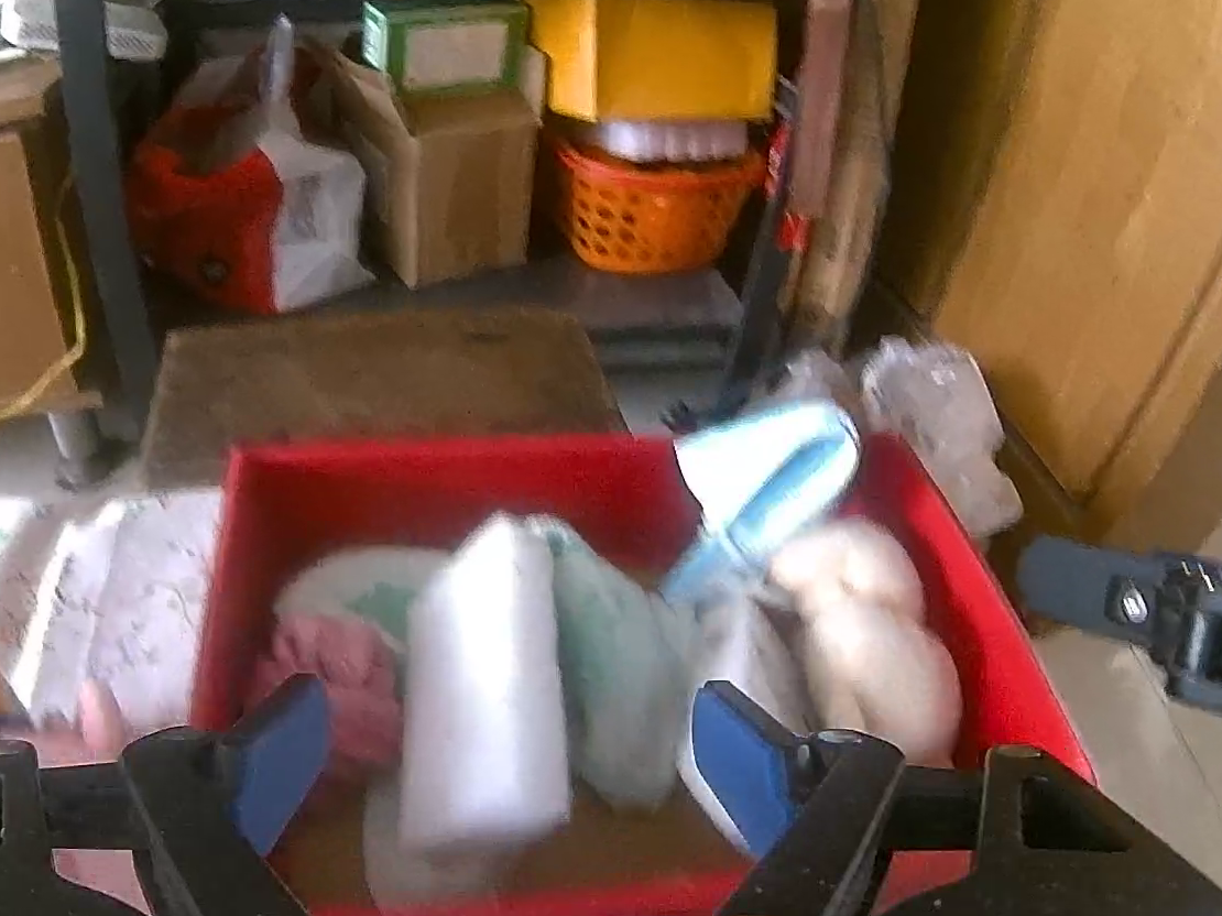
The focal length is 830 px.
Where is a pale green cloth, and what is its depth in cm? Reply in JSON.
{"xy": [615, 664], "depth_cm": 27.6}
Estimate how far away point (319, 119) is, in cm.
68.0
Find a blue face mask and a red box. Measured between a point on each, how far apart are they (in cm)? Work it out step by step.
Blue face mask: at (771, 478), depth ≈ 30.7 cm
Red box: at (1005, 633), depth ≈ 26.6 cm
Offset across the image ≈ 10.2 cm
Depth offset = 30.7 - 26.6 = 4.1 cm
Distance = √(offset across the image² + depth offset²) = √(10.2² + 4.1²) = 11.0 cm
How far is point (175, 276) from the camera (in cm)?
70.3
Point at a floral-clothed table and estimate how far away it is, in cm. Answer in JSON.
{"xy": [123, 577], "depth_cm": 33.9}
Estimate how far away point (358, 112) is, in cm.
66.1
